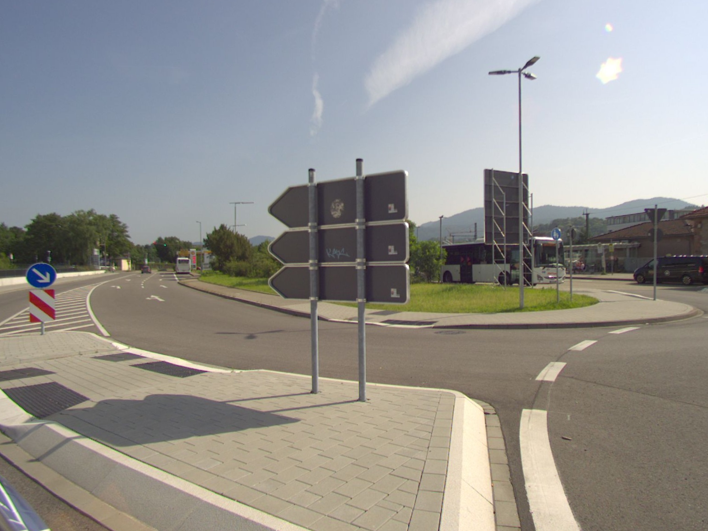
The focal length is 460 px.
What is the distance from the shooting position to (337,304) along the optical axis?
5180mm

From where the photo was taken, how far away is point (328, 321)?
1569cm

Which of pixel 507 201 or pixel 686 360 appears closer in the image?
pixel 686 360

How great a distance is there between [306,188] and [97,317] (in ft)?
53.5

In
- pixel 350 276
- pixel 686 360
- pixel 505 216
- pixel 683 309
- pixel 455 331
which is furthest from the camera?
pixel 505 216

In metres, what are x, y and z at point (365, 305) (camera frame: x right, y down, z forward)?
(0.13, 0.41, 4.88)

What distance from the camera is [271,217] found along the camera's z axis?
5769mm

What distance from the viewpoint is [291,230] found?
5531mm

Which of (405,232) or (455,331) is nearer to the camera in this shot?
(405,232)

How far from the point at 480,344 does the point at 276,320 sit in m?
9.20

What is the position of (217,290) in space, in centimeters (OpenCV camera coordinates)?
(-1019, 186, 3493)

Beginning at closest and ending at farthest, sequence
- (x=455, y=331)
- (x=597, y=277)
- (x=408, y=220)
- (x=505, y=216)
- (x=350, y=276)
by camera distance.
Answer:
1. (x=408, y=220)
2. (x=350, y=276)
3. (x=455, y=331)
4. (x=505, y=216)
5. (x=597, y=277)

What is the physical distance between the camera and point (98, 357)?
9125 mm

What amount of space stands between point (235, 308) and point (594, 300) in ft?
52.7

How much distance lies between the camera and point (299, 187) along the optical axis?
17.8ft

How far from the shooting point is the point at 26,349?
9338 millimetres

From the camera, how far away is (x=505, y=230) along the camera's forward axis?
21956 mm

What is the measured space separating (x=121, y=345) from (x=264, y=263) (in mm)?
33333

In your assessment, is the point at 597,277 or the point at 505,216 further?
the point at 597,277

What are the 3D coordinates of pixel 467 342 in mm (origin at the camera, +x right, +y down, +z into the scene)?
(2591, 1706, 10456)

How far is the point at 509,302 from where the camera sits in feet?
59.1

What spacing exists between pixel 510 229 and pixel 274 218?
19.6 meters

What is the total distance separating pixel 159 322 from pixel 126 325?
107 centimetres
